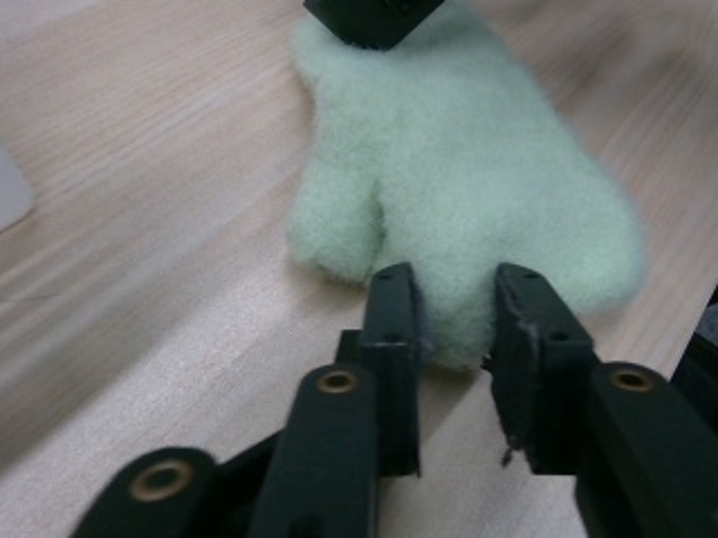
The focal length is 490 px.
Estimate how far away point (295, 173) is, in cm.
12.9
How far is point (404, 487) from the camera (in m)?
0.102
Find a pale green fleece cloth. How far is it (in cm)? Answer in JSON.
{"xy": [456, 184], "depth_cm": 11.0}
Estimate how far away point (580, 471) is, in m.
0.072
